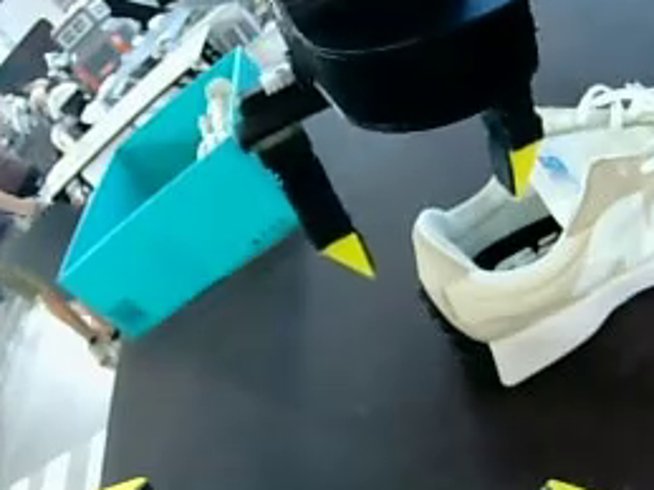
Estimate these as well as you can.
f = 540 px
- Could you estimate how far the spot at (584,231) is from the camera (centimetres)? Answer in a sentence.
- Relative to the camera, the spot at (584,231) sits at a depth of 26.9 cm.
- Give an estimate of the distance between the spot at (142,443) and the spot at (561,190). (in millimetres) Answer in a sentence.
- The direct distance between the spot at (142,443) and the spot at (561,190) works out to 490 mm.
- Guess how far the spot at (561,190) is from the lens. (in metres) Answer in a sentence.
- The distance between the lens and the spot at (561,190) is 0.278 m.
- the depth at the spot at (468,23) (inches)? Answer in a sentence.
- Along the camera's viewing axis, the spot at (468,23) is 5.0 in out.
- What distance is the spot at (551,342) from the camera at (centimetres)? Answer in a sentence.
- Seen from the camera, the spot at (551,342) lies at a depth of 31.2 cm.
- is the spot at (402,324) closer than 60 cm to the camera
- yes
